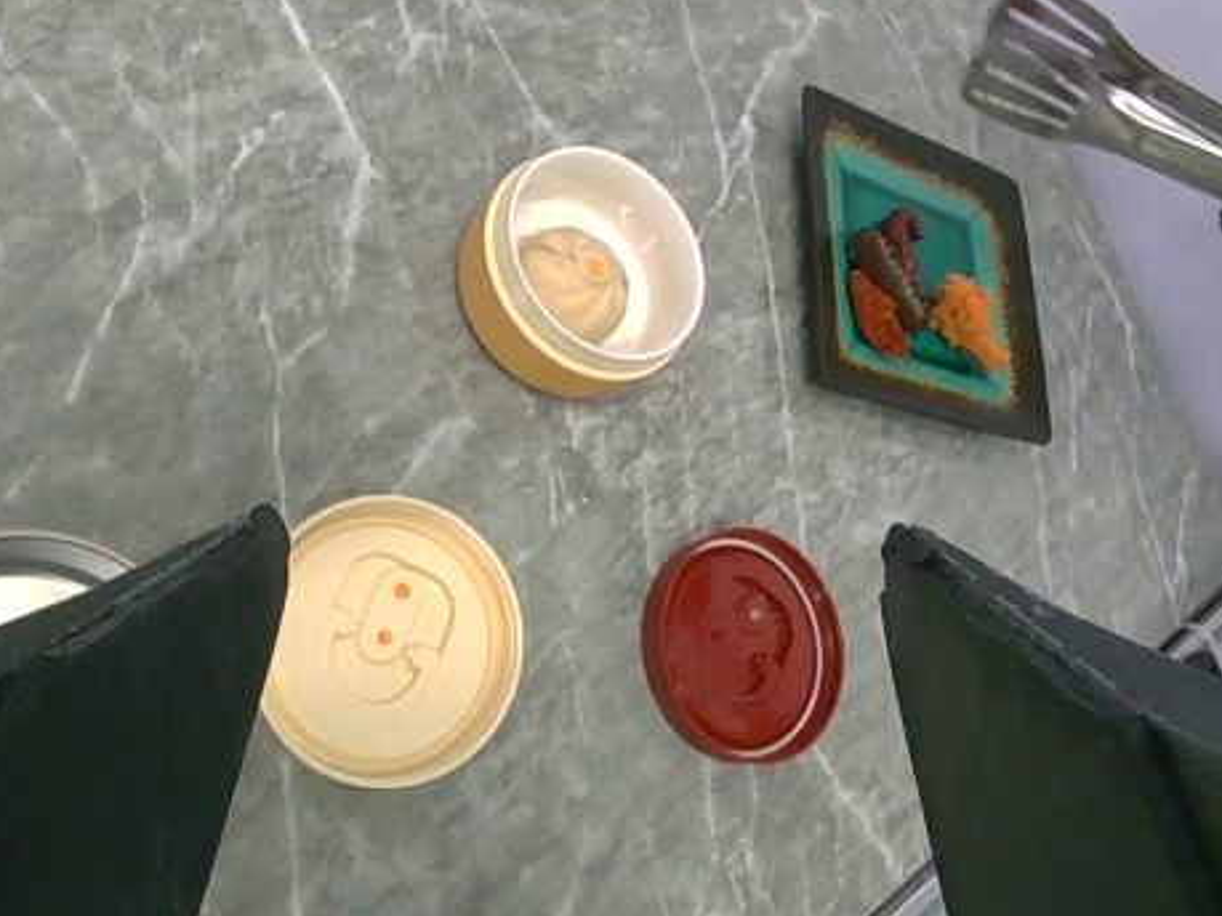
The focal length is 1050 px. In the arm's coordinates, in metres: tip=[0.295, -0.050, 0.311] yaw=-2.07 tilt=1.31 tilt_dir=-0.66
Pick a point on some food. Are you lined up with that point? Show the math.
Food: pixel (576, 272)
Spot straight below the gripper: (188, 721)
Gap right in the picture ≈ 0.132 m
Gap up in the picture ≈ 0.210 m
Picture right, in the arm's axes = (cos(yaw), sin(yaw)) = (cos(-2.07), sin(-2.07)) = (-0.479, -0.878)
Picture up, in the arm's axes = (-sin(yaw), cos(yaw)) = (0.878, -0.479)
Move = gap right × picture right + gap up × picture up = 0.132 × (-0.479, -0.878) + 0.210 × (0.878, -0.479) = (0.121, -0.216) m
New position = tip + move = (0.295, -0.050) + (0.121, -0.216) = (0.416, -0.266) m
Distance to move = √(0.121² + (-0.216)²) = 0.248 m
Lined up (within 0.02 m)? 0.248 ≥ 0.02, so no
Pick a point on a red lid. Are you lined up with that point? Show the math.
Red lid: pixel (741, 619)
Spot straight below the gripper: (188, 721)
Gap right in the picture ≈ 0.259 m
Gap up in the picture ≈ 0.068 m
Picture right, in the arm's axes = (cos(yaw), sin(yaw)) = (cos(-2.07), sin(-2.07)) = (-0.479, -0.878)
Picture up, in the arm's axes = (-sin(yaw), cos(yaw)) = (0.878, -0.479)
Move = gap right × picture right + gap up × picture up = 0.259 × (-0.479, -0.878) + 0.068 × (0.878, -0.479) = (-0.064, -0.260) m
New position = tip + move = (0.295, -0.050) + (-0.064, -0.260) = (0.231, -0.310) m
Distance to move = √((-0.064)² + (-0.260)²) = 0.268 m
Lined up (within 0.02 m)? 0.268 ≥ 0.02, so no
